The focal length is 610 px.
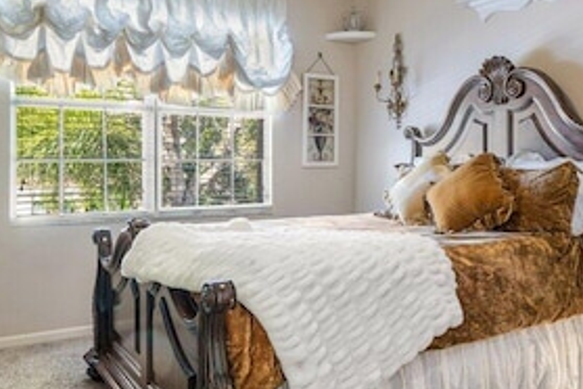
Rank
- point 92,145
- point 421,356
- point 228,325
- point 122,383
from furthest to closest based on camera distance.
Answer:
point 92,145 > point 122,383 > point 421,356 > point 228,325

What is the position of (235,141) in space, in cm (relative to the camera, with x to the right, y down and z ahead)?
(-41, -41, 465)

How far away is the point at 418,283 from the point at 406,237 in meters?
0.27

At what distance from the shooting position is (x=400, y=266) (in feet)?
7.19

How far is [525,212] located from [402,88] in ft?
6.53

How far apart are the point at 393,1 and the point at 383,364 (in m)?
3.33

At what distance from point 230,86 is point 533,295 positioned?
8.98ft

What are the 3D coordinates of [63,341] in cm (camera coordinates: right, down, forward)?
(-142, 92, 397)

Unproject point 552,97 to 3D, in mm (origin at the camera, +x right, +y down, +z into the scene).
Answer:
(1437, -533, 3219)

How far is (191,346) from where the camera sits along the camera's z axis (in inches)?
81.0

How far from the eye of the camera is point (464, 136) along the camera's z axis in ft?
12.6

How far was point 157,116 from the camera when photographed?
4.35 metres

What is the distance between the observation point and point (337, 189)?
502 centimetres

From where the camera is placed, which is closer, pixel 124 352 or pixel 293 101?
pixel 124 352

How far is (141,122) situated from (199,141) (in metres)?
0.44

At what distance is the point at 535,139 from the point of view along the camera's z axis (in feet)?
11.0

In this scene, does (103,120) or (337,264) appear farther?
(103,120)

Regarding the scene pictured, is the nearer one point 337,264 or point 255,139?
point 337,264

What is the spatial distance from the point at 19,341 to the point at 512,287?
2.99 meters

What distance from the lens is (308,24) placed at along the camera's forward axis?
4.82 m

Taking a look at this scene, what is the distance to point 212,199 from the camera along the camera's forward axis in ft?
15.0

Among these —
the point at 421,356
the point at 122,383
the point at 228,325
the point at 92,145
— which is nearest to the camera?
the point at 228,325

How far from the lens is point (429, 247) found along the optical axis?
2.32m
